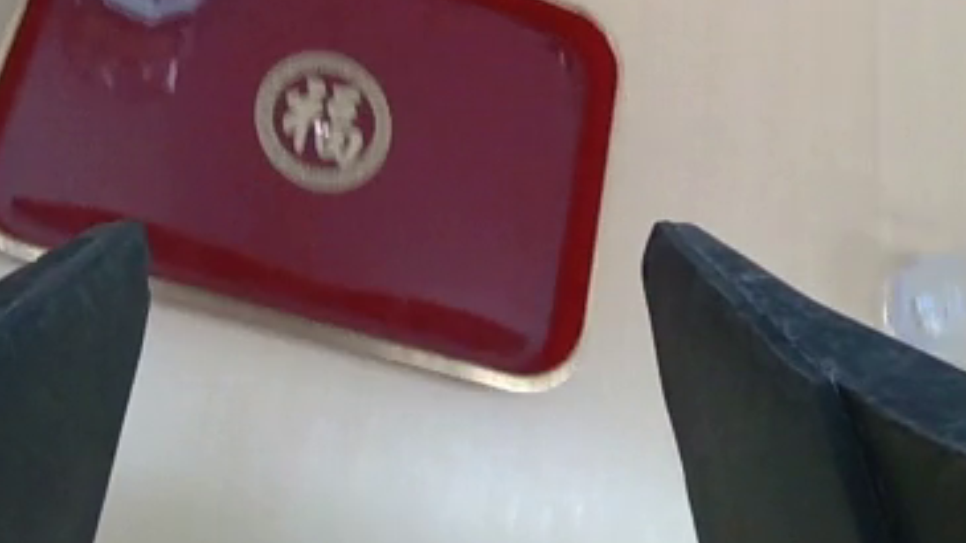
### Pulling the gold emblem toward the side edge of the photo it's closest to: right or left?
Left.

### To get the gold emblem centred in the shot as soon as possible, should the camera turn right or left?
Left.

